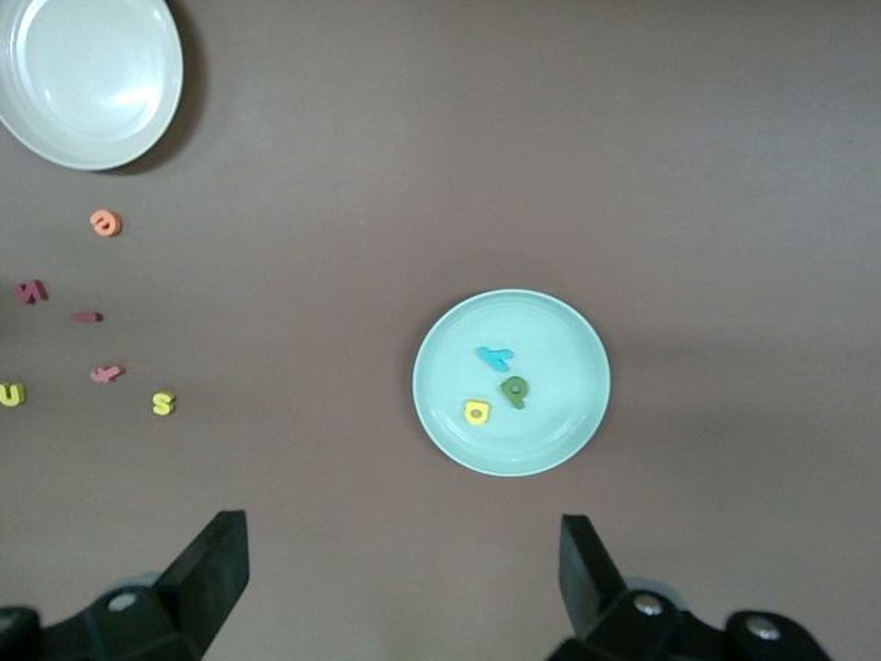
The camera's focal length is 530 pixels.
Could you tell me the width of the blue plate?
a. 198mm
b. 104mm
a. 198mm
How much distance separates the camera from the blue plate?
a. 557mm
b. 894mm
a. 557mm
